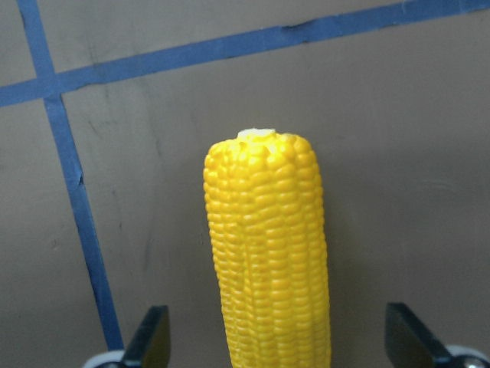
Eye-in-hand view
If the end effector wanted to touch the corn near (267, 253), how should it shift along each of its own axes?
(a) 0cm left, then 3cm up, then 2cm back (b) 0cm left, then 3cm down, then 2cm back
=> a
